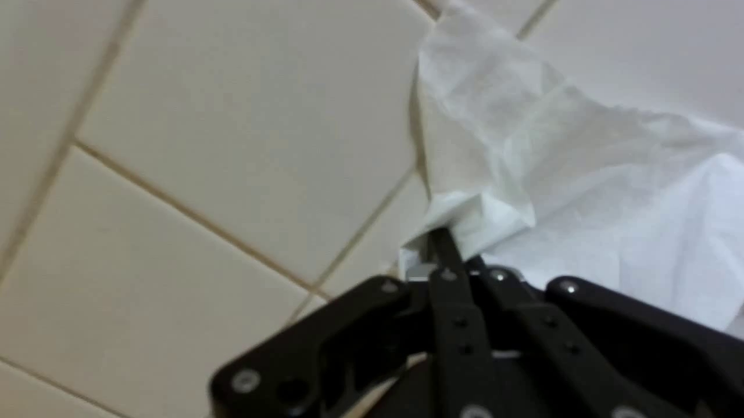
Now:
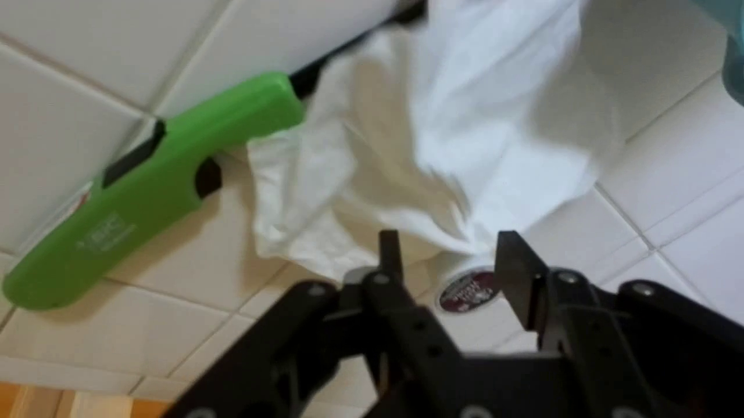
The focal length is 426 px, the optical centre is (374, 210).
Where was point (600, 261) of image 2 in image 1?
out of view
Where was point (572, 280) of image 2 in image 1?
on the gripper
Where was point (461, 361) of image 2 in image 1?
on the gripper
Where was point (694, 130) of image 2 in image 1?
out of view
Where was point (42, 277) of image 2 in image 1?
out of view
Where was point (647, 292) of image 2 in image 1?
on the gripper
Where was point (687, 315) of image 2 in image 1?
on the gripper
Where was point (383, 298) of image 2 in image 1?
on the gripper
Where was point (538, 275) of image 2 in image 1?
on the gripper
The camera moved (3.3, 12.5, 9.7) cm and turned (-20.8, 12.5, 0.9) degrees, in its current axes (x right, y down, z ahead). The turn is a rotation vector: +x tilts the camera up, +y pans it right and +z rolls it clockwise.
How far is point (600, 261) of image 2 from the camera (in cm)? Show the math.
Same point in image 1: out of view, so can't triangulate
Depth ≈ 35.3 cm
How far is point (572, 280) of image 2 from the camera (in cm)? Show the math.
Same point in image 1: it moves with the camera, so can't triangulate
Depth ≈ 12.5 cm
